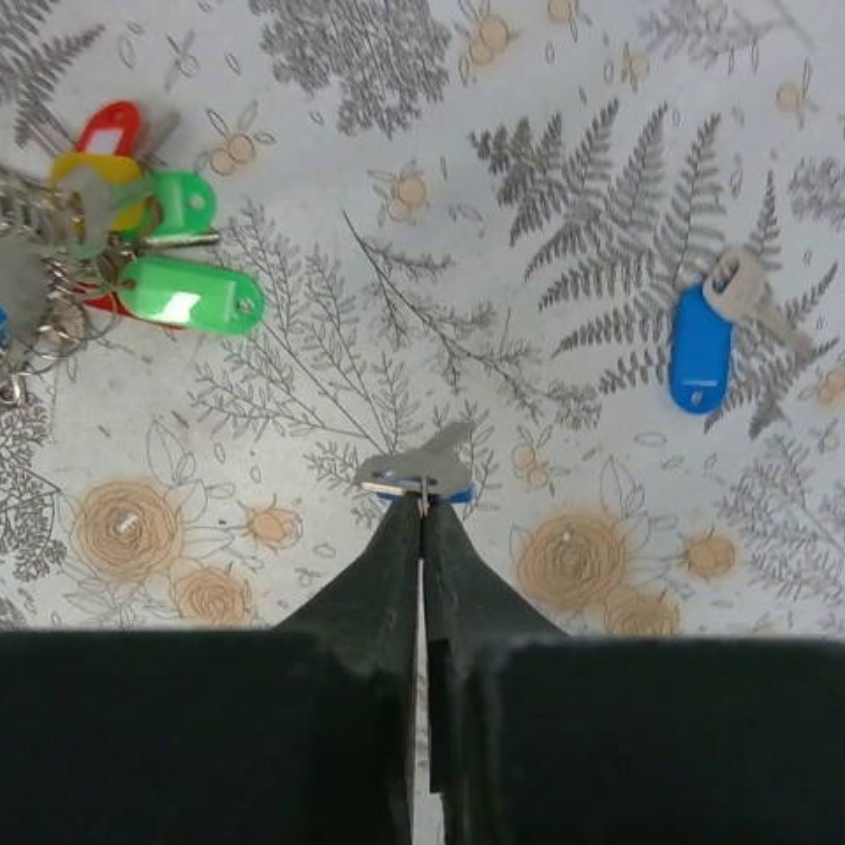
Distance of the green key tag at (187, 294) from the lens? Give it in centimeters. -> Approximately 23.8 cm
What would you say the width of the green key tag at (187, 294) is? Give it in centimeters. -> Approximately 2.1 cm
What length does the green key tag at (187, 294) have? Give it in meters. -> Approximately 0.048 m
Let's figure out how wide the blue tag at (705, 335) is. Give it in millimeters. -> Approximately 22 mm
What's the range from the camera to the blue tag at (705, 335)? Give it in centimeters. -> Approximately 25.3 cm
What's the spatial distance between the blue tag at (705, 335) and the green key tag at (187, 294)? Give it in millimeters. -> Approximately 186 mm
